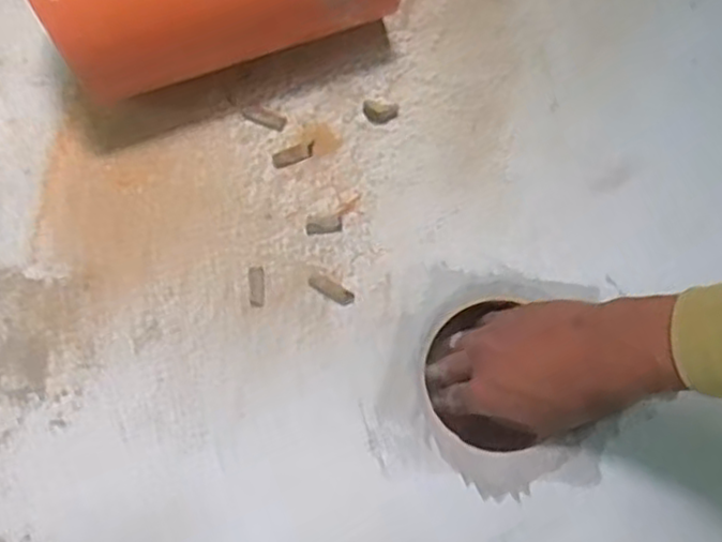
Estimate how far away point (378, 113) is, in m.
0.55
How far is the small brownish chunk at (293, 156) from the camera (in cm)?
54.4
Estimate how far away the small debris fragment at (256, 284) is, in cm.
52.3
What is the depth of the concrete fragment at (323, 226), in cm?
53.1
